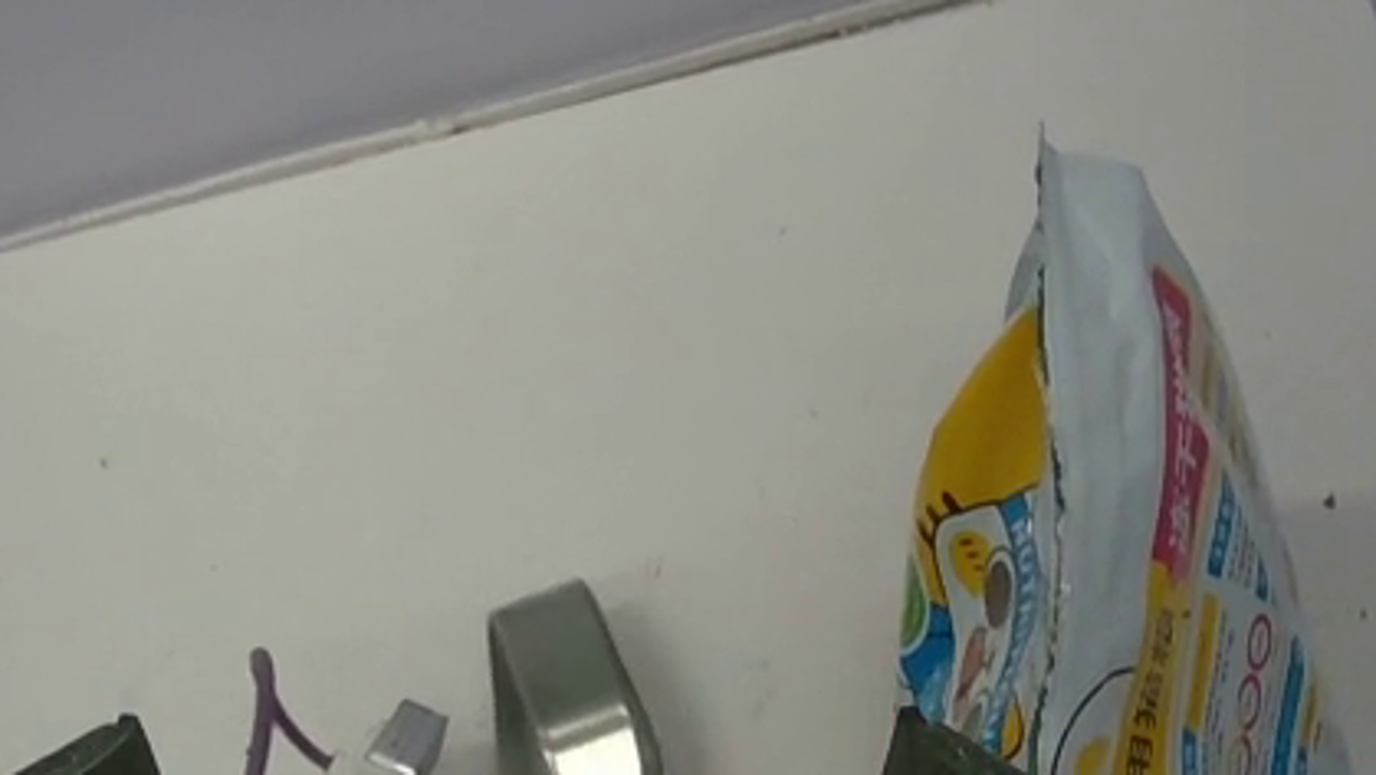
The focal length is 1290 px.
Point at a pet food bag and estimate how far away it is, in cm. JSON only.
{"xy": [1105, 628], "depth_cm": 32.3}
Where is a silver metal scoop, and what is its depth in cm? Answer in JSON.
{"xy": [579, 750], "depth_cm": 61.7}
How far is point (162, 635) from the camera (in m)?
0.760
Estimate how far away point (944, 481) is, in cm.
43.5
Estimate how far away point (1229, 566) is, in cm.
38.0
